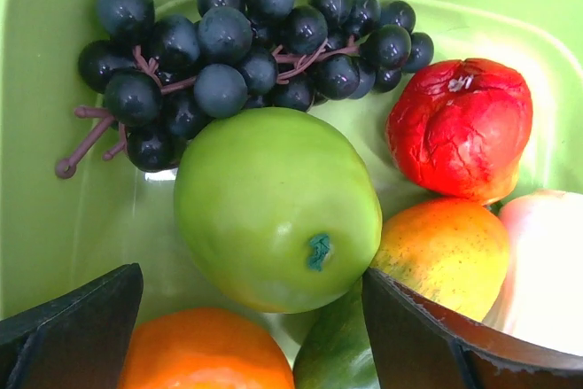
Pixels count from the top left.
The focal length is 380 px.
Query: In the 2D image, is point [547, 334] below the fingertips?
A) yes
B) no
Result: A)
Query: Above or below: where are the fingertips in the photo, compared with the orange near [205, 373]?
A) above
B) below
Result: A)
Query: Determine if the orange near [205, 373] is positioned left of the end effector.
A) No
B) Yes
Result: B)
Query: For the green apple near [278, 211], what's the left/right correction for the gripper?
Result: right: 1.0 cm
